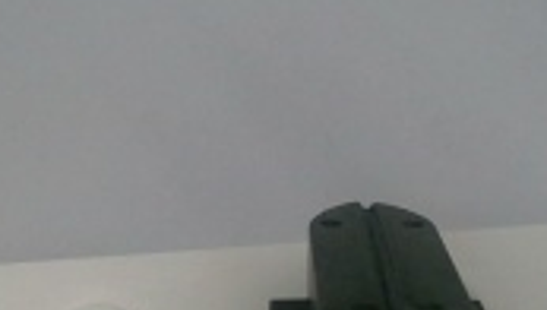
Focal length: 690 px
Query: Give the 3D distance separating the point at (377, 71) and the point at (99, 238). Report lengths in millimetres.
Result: 80
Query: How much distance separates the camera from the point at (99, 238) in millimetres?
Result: 149
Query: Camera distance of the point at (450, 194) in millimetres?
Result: 155
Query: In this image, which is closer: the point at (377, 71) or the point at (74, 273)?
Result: point at (74, 273)
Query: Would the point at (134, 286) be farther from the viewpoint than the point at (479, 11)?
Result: No.
